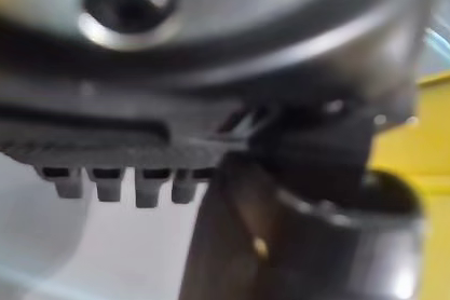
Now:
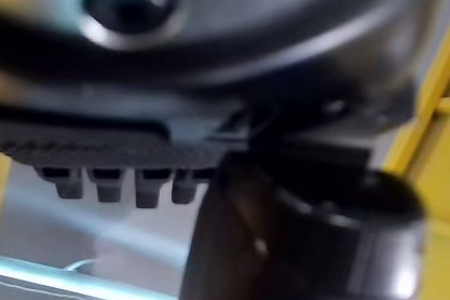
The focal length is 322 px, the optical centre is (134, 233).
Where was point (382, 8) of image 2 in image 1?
on the gripper
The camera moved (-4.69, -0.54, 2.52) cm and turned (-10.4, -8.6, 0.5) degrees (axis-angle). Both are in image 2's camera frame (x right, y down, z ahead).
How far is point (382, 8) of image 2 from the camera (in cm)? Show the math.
Same point in image 1: it moves with the camera, so can't triangulate
Estimated depth ~ 4.5 cm
